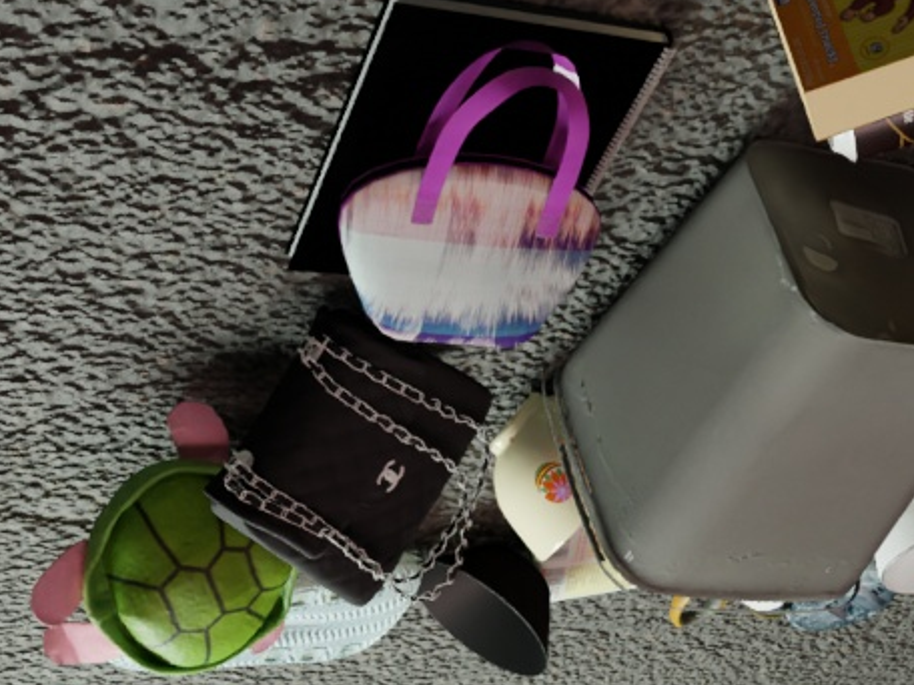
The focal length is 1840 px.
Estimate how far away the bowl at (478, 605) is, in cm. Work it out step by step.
Endpoints: (509, 534), (509, 672)
Real size ≈ 10.2 cm
Size in pixels = 672 - 534 = 138 px
Depth = focal length * real size / size in pixels = 1840 * 10.2 / 138 = 136.0 cm
